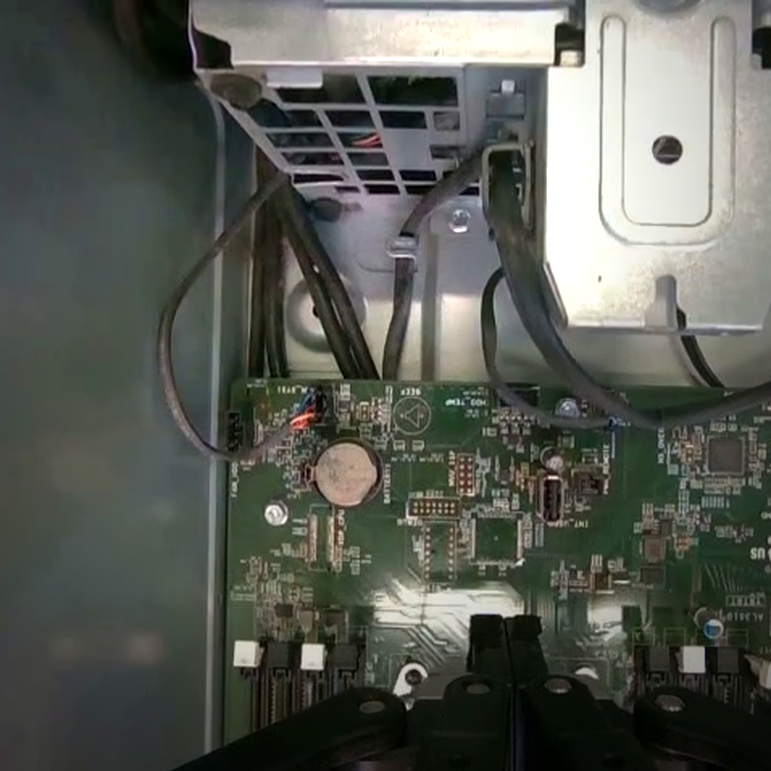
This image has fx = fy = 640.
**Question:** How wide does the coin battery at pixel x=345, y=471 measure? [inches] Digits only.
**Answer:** 0.9

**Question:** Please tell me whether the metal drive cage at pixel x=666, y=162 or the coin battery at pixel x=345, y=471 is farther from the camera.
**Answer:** coin battery

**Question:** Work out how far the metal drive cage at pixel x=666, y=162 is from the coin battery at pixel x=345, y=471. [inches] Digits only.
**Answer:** 5.1

